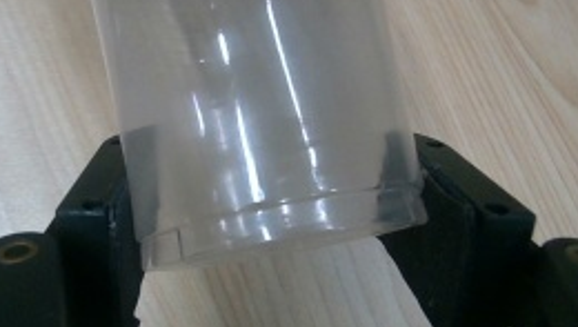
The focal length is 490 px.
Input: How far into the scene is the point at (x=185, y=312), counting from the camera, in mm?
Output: 177
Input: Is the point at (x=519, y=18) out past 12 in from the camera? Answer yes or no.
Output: No
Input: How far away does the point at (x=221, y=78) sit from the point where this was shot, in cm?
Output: 7.3
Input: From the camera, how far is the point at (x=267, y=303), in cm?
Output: 18.5
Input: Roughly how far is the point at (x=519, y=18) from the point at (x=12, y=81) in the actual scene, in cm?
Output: 21.0
